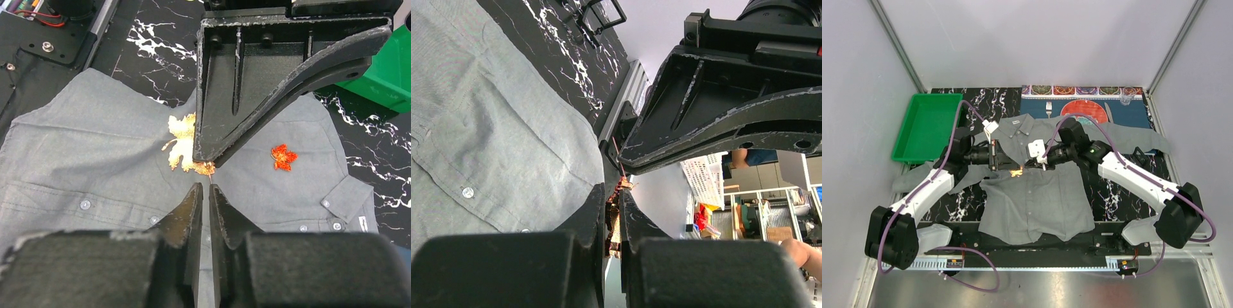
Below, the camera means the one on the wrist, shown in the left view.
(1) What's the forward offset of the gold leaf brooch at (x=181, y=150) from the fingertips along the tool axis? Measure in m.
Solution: About 0.023 metres
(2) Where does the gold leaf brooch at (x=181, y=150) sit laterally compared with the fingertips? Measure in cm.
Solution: Left 1.5 centimetres
